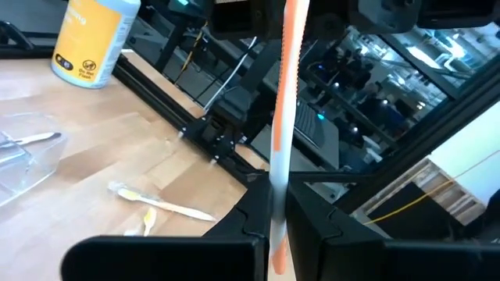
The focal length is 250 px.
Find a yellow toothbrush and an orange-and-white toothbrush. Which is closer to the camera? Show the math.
Yellow toothbrush: pixel (150, 218), depth ≈ 42.3 cm
Orange-and-white toothbrush: pixel (287, 97), depth ≈ 9.2 cm
Comparison: 9.2 < 42.3
Answer: orange-and-white toothbrush
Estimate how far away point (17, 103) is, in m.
0.425
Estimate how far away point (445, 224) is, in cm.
289.3
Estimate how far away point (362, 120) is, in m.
3.347
